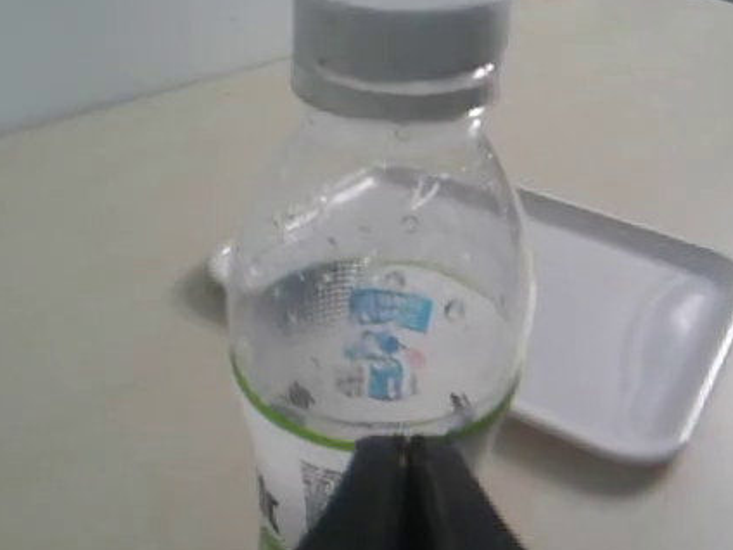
Input: Depth of the white tray at pixel 637,346 from the viewer? I need it in m. Roughly is fine.
Output: roughly 0.42 meters
Input: Who is nearer to the camera, the point at 66,518 or the point at 296,351?
Output: the point at 296,351
Input: What depth would a depth sensor at the camera report for the bottle cap? I need it in m. Roughly is fine.
Output: roughly 0.17 meters
Input: Say the depth of the point at 642,450. I need it in m. Roughly is fine.
Output: roughly 0.36 meters
